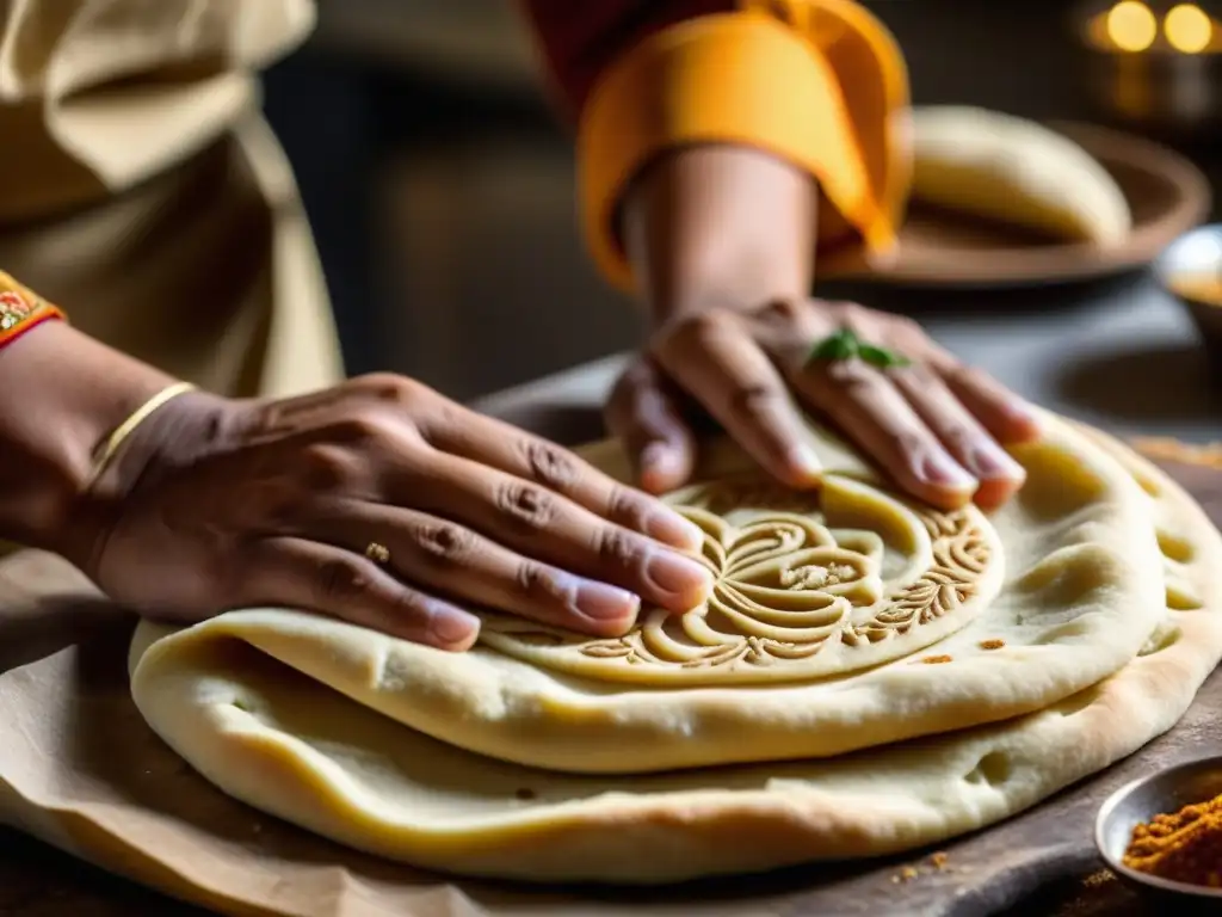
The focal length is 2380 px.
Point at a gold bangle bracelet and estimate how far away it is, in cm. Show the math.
Location: (130, 428)
Edge pixels: (81, 488), (177, 383)
Size in the image = sqrt((177 - 81)^2 + (488 - 383)^2) = 142 px
Real size: about 4.5 cm
Distance from the camera = focal length * real size / size in the image = 2380 * 4.5 / 142 = 75.4 cm
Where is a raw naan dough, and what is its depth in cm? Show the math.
Location: (685, 718)
Edge pixels: (143, 666), (1155, 578)
Size in the image = sqrt((1155 - 143)^2 + (666 - 578)^2) = 1016 px
Real size: about 29.7 cm
Distance from the camera = focal length * real size / size in the image = 2380 * 29.7 / 1016 = 69.6 cm
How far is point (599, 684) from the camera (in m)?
0.698
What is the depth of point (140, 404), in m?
0.763
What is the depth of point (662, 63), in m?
0.956
